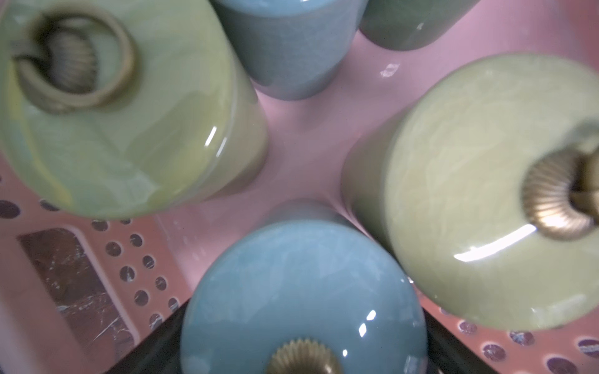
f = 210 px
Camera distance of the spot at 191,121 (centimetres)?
From the lens, the spot at 191,121 is about 5.9 centimeters away.
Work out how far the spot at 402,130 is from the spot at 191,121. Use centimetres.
The Euclidean distance from the spot at 402,130 to the spot at 191,121 measures 6.3 centimeters.
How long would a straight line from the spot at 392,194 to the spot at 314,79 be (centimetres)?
The spot at 392,194 and the spot at 314,79 are 8.3 centimeters apart.
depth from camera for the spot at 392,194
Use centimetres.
The camera is separated from the spot at 392,194 by 6.4 centimeters.
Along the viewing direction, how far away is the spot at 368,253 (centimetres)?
The estimated depth of the spot at 368,253 from the camera is 6.4 centimeters.
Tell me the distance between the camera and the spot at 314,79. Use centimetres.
The z-distance from the camera to the spot at 314,79 is 11.9 centimeters.
